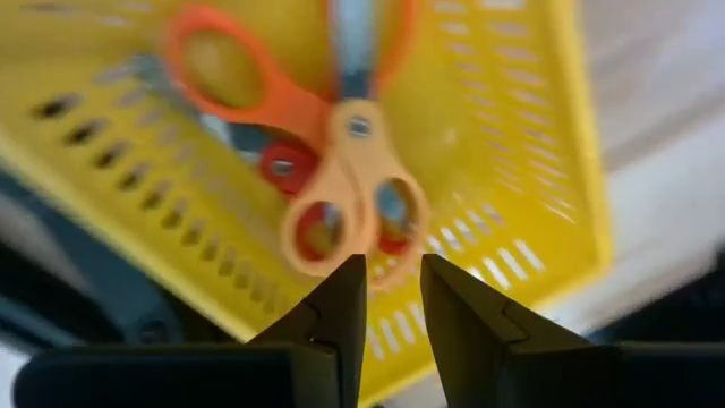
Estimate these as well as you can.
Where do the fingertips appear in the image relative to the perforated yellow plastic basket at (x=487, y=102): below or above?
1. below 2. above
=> 1
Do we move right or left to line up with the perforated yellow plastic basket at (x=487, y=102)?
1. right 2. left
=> 1
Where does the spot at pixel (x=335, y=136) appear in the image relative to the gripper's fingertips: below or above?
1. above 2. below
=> 1
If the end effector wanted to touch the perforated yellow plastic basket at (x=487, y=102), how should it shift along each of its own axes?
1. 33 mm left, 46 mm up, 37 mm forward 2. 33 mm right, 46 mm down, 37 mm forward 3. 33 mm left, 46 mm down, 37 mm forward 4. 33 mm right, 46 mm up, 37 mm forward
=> 4
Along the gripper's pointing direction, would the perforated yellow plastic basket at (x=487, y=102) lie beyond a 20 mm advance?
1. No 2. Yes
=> 2
